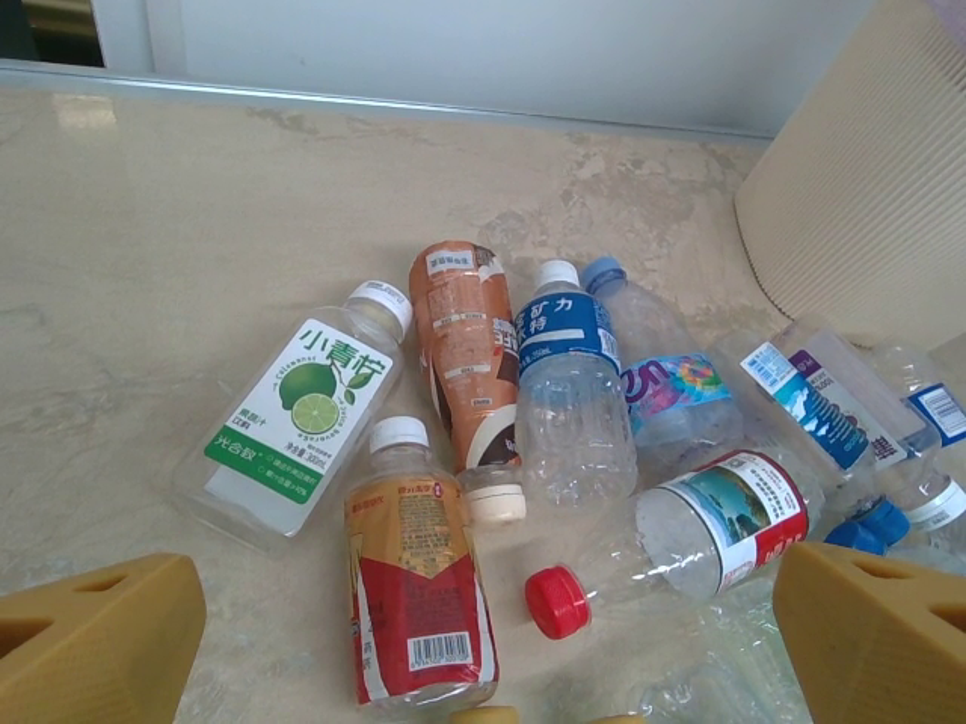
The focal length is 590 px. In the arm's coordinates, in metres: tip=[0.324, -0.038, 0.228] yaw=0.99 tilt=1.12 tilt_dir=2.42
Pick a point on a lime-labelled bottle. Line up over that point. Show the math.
Lime-labelled bottle: pixel (260, 471)
Where the gripper would land: (354, 700)
Gap right in the picture: about -0.054 m
Gap up in the picture: about 0.088 m
Picture right, in the arm's axes = (cos(yaw), sin(yaw)) = (cos(0.99), sin(0.99)) = (0.549, 0.836)
Picture up, in the arm's axes = (-sin(yaw), cos(yaw)) = (-0.836, 0.549)
Move = gap right * picture right + gap up * picture up = -0.054 * (0.549, 0.836) + 0.088 * (-0.836, 0.549) = (-0.103, 0.003) m
Target = tip + move = (0.324, -0.038) + (-0.103, 0.003) = (0.221, -0.035) m
Length of the move = sqrt((-0.103)^2 + 0.003^2) = 0.103 m
Lined up before the move (within 0.02 m)? 0.103 >= 0.02, so no
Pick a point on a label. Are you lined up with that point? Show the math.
Label: pixel (283, 438)
Where the gripper would land: (354, 700)
Gap right in the picture: about -0.048 m
Gap up in the picture: about 0.106 m
Picture right, in the arm's axes = (cos(yaw), sin(yaw)) = (cos(0.99), sin(0.99)) = (0.549, 0.836)
Picture up, in the arm's axes = (-sin(yaw), cos(yaw)) = (-0.836, 0.549)
Move = gap right * picture right + gap up * picture up = -0.048 * (0.549, 0.836) + 0.106 * (-0.836, 0.549) = (-0.115, 0.018) m
Target = tip + move = (0.324, -0.038) + (-0.115, 0.018) = (0.209, -0.020) m
Length of the move = sqrt((-0.115)^2 + 0.018^2) = 0.116 m
Lined up (within 0.02 m)? 0.116 >= 0.02, so no
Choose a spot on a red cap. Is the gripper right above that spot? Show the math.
Red cap: pixel (559, 604)
Where the gripper would land: (354, 700)
Gap right in the picture: about 0.091 m
Gap up in the picture: about 0.045 m
Picture right, in the arm's axes = (cos(yaw), sin(yaw)) = (cos(0.99), sin(0.99)) = (0.549, 0.836)
Picture up, in the arm's axes = (-sin(yaw), cos(yaw)) = (-0.836, 0.549)
Move = gap right * picture right + gap up * picture up = 0.091 * (0.549, 0.836) + 0.045 * (-0.836, 0.549) = (0.012, 0.101) m
Target = tip + move = (0.324, -0.038) + (0.012, 0.101) = (0.336, 0.063) m
Length of the move = sqrt(0.012^2 + 0.101^2) = 0.102 m
Lined up (within 0.02 m)? 0.102 >= 0.02, so no
